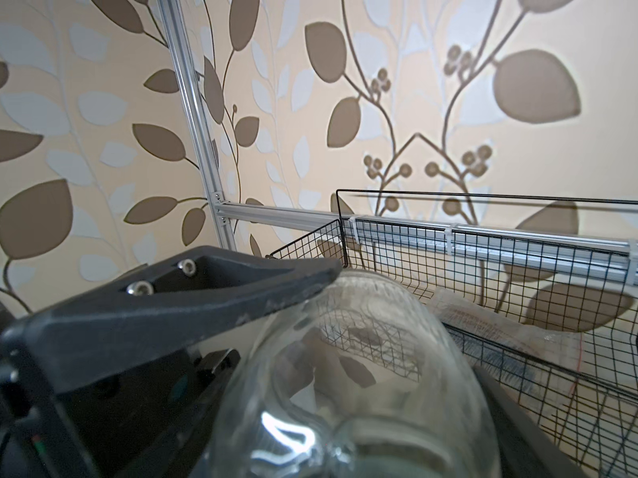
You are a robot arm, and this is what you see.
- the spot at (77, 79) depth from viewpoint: 60.7 cm
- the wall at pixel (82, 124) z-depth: 62.1 cm
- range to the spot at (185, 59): 71.4 cm
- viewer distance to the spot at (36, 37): 56.5 cm
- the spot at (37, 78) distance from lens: 57.1 cm
